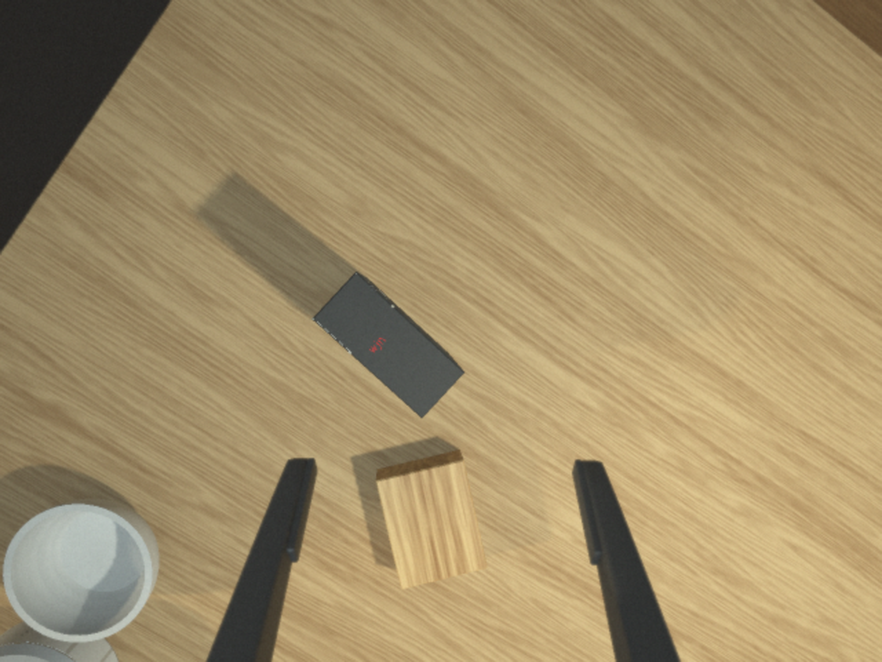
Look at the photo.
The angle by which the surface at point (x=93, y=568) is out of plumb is 90°.
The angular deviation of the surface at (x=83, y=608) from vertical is 26°.
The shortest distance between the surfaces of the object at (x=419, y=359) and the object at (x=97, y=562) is 163 millimeters.
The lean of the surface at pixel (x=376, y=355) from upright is 90°.
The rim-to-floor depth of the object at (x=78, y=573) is 28 millimeters.
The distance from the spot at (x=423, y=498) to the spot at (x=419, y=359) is 116 millimeters.
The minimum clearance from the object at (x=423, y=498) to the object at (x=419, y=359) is 47 millimeters.
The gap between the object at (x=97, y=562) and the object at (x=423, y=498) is 133 millimeters.
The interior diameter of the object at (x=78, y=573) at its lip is 73 millimeters.
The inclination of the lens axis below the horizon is 84°.
